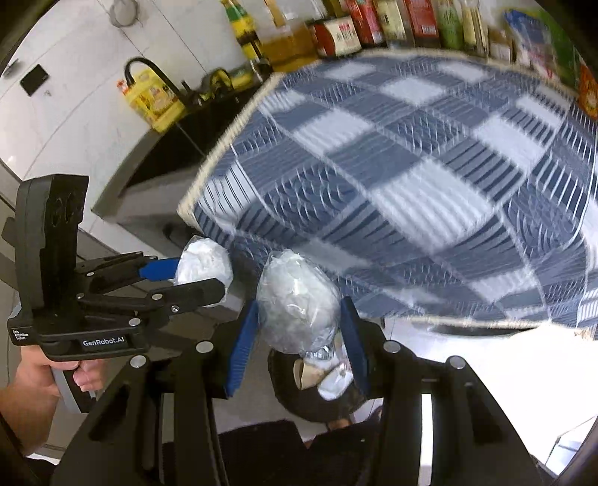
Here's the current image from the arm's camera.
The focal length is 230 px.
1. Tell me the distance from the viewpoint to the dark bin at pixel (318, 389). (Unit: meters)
The depth is 0.469 meters.
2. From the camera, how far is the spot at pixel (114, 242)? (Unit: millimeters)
Roughly 563 millimeters.
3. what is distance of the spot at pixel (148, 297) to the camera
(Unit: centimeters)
11.8 centimeters.
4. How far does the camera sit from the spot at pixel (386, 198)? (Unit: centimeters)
16.6 centimeters.
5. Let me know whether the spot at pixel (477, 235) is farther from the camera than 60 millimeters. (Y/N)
Y.
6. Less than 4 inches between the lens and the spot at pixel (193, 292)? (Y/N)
N.
